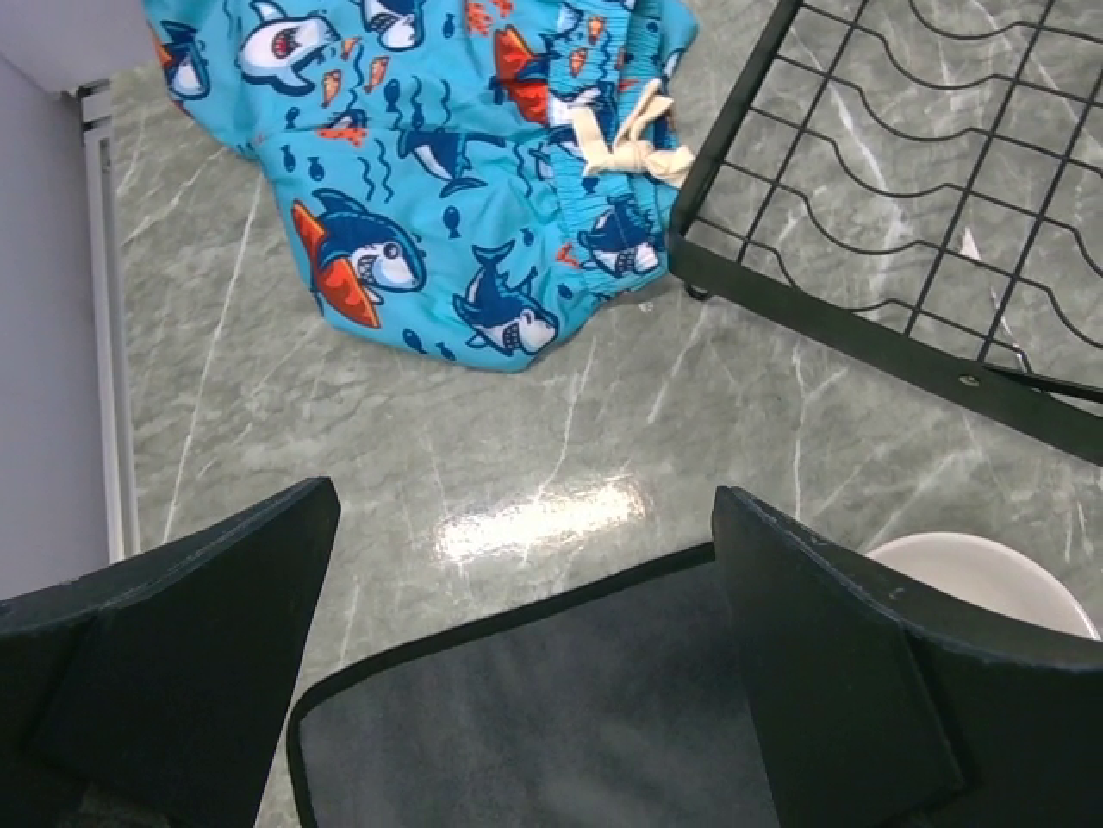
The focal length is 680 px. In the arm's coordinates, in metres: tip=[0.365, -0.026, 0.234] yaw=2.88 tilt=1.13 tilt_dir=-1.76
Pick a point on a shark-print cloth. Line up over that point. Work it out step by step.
Shark-print cloth: pixel (407, 130)
Going straight down, the gripper lands at: (598, 552)
Error right in the picture ≈ -0.100 m
Error up in the picture ≈ 0.224 m
Picture right, in the arm's axes = (cos(yaw), sin(yaw)) = (cos(2.88), sin(2.88)) = (-0.966, 0.259)
Picture up, in the arm's axes = (-sin(yaw), cos(yaw)) = (-0.259, -0.966)
Move = error right · picture right + error up · picture up = -0.100 · (-0.966, 0.259) + 0.224 · (-0.259, -0.966) = (0.039, -0.242) m
New position = tip + move = (0.365, -0.026) + (0.039, -0.242) = (0.404, -0.268) m
Length of the move = √(0.039² + (-0.242)²) = 0.245 m
Lined up already (within 0.02 m)? 0.245 ≥ 0.02, so no
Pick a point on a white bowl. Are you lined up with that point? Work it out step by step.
White bowl: pixel (978, 570)
Going straight down, the gripper lands at: (598, 552)
Error right in the picture ≈ 0.168 m
Error up in the picture ≈ -0.009 m
Picture right, in the arm's axes = (cos(yaw), sin(yaw)) = (cos(2.88), sin(2.88)) = (-0.966, 0.259)
Picture up, in the arm's axes = (-sin(yaw), cos(yaw)) = (-0.259, -0.966)
Move = error right · picture right + error up · picture up = 0.168 · (-0.966, 0.259) + (-0.009) · (-0.259, -0.966) = (-0.160, 0.052) m
New position = tip + move = (0.365, -0.026) + (-0.160, 0.052) = (0.205, 0.026) m
Length of the move = √((-0.160)² + 0.052²) = 0.168 m
Lined up (within 0.02 m)? 0.168 ≥ 0.02, so no
